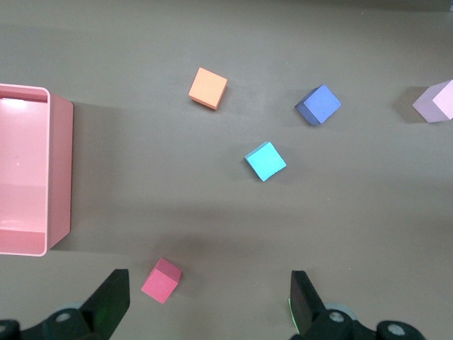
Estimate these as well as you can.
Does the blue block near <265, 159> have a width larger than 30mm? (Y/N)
Y.

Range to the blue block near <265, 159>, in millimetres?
About 567mm.

